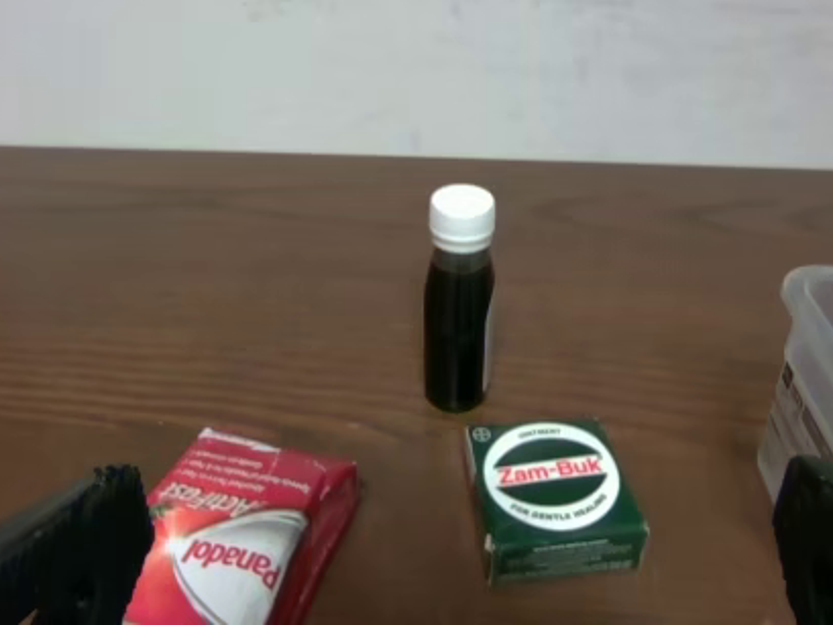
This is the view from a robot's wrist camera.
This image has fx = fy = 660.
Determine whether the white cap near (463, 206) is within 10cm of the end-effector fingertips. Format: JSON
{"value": false}
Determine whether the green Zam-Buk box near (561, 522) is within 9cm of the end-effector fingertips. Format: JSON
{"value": false}
